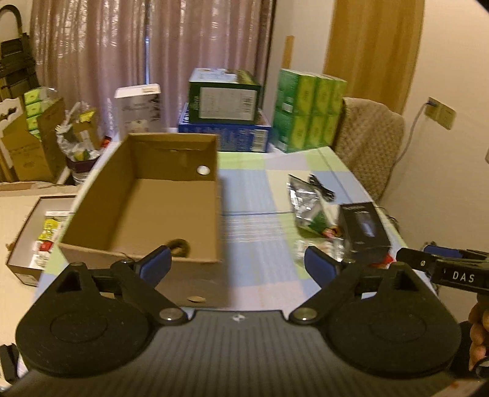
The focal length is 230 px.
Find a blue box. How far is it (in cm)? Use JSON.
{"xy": [235, 137], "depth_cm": 67.3}
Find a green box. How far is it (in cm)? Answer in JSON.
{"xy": [289, 127], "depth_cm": 68.2}
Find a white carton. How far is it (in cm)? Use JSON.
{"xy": [138, 103], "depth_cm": 57.0}
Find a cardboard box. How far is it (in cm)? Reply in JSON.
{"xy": [221, 95], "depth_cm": 58.8}
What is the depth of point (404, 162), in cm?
90.7
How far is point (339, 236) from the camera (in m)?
0.42
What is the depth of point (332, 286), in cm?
7.3
